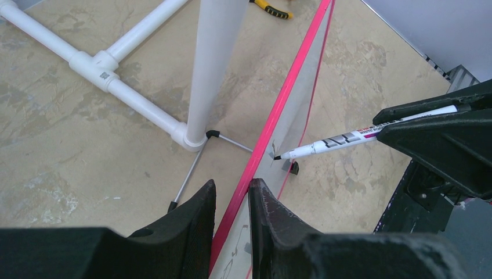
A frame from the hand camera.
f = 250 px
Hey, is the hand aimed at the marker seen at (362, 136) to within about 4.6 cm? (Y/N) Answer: N
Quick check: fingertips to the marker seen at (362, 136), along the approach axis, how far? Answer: 3.8 cm
